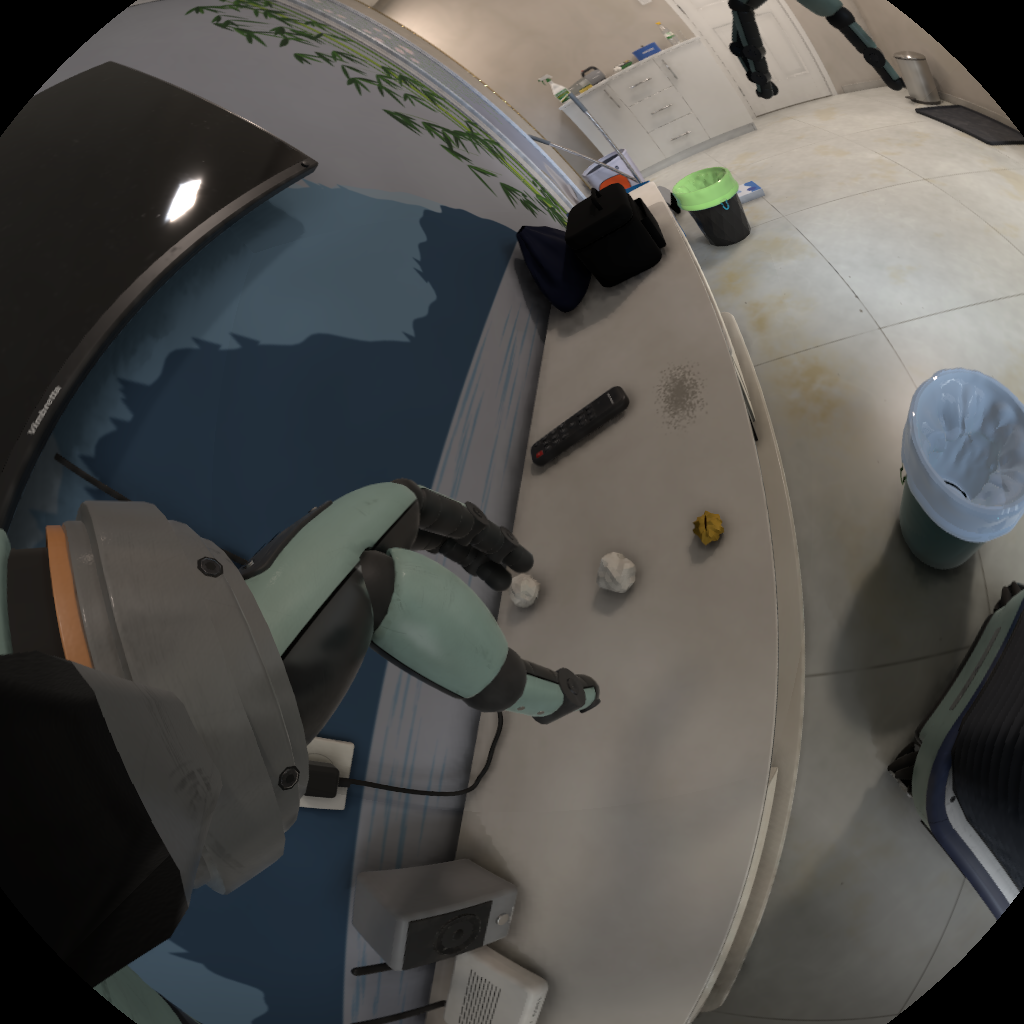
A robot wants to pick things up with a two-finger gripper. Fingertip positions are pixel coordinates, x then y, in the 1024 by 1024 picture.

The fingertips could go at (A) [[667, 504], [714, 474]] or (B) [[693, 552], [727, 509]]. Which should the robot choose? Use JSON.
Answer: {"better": "B", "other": "misses"}

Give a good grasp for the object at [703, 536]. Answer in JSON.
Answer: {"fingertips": [[691, 546], [731, 516]]}

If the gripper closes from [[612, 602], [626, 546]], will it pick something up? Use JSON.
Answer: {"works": true}

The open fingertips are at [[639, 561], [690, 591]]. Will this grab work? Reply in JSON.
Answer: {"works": false, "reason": "finger_hits_object"}

